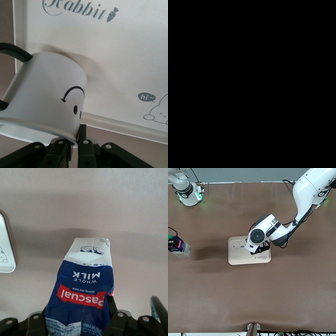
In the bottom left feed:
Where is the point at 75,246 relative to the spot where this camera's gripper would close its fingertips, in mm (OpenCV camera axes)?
(-13, -70, 76)

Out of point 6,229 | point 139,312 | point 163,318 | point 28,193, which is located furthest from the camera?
point 139,312

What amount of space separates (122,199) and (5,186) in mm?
318

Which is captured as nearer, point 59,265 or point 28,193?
point 28,193

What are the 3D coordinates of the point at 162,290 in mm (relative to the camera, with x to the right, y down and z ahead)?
(287, 141, 474)

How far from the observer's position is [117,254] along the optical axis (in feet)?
1.409

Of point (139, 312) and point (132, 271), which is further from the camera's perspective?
point (139, 312)

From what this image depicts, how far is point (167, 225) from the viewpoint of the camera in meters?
0.374

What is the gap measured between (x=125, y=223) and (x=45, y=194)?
237mm

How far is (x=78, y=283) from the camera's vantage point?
0.146 m

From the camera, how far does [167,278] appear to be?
0.449 m

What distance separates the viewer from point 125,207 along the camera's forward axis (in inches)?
14.43

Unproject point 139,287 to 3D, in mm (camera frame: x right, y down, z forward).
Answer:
(202, 130, 479)

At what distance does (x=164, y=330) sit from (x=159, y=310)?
25 millimetres

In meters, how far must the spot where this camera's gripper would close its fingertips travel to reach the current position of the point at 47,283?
0.375

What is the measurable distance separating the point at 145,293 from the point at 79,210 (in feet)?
1.232

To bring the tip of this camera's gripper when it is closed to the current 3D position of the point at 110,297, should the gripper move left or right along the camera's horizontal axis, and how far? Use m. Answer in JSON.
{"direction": "right", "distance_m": 0.030}

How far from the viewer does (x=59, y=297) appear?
130 mm

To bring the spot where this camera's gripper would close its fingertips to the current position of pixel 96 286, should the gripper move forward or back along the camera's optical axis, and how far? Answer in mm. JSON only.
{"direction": "back", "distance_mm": 20}

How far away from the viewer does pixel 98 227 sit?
39.9cm

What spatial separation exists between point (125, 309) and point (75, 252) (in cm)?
43.2

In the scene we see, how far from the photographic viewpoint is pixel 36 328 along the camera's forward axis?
0.307ft

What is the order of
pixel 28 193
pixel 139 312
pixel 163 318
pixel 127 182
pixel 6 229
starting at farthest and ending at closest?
pixel 139 312, pixel 6 229, pixel 28 193, pixel 127 182, pixel 163 318

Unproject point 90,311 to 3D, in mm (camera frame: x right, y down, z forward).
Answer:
(6, 53, 119)

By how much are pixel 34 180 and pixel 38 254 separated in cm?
21.9

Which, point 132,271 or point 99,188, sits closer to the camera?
point 99,188

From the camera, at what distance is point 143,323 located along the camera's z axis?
98 mm
